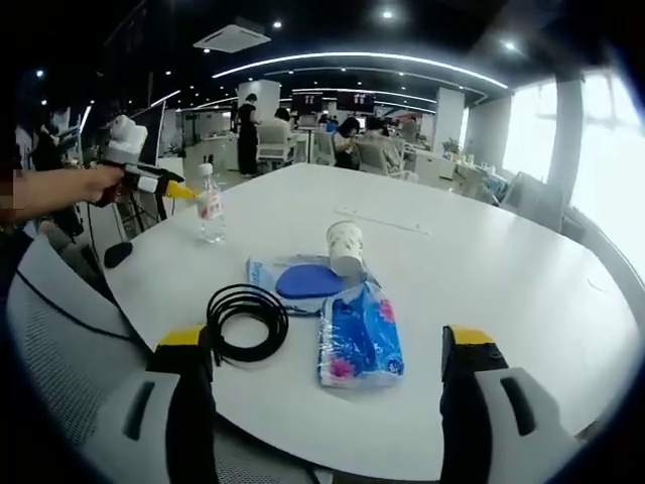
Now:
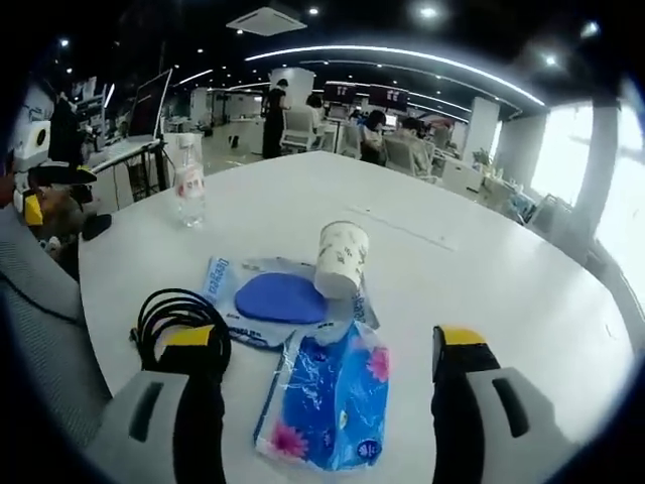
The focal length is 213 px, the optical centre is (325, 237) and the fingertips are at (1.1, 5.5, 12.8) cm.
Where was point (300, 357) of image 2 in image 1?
[334, 315]
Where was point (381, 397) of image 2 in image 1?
[393, 332]
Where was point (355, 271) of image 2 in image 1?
[358, 253]
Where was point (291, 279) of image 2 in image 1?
[313, 267]
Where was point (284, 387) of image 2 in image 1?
[329, 337]
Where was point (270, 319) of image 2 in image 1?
[305, 296]
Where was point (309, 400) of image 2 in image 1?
[349, 341]
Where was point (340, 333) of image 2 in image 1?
[357, 292]
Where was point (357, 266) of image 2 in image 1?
[358, 250]
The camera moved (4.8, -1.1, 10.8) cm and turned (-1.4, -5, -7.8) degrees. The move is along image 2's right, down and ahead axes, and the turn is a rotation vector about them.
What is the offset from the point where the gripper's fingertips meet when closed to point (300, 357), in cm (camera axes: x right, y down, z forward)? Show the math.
In image 1: (334, 315)
Lens distortion: too large to triangulate
Estimated depth ≈ 17.9 cm
Right of the camera ≈ -2.4 cm
Down from the camera ≈ 11.4 cm
Offset = (right, down, depth) - fingertips = (-2.4, 11.4, 17.9) - (1.1, 5.5, 12.8) = (-3.5, 5.9, 5.1) cm
Is that point where the fingertips would close? no
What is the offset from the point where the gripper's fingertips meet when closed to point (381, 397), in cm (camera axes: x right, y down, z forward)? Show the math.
In image 1: (393, 332)
Lens distortion: too large to triangulate
Estimated depth ≈ 15.3 cm
Right of the camera ≈ 5.2 cm
Down from the camera ≈ 15.0 cm
Offset = (right, down, depth) - fingertips = (5.2, 15.0, 15.3) - (1.1, 5.5, 12.8) = (4.1, 9.5, 2.5) cm
Is that point where the fingertips would close? no
